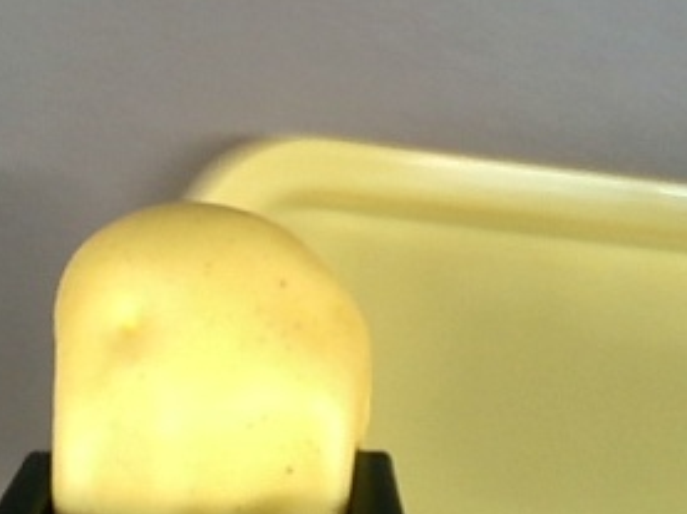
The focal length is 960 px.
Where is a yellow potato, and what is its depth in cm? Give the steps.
Pixel: (207, 398)
Endpoints: (50, 481), (350, 490)
Apparent size = √((350 − 50)² + (490 − 481)²) = 300 px
True size ≈ 4.3 cm
Distance = focal length × true size / apparent size = 960 × 4.3 / 300 = 13.8 cm
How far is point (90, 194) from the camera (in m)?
0.288
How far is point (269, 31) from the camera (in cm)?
28.3
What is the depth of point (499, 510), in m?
0.307
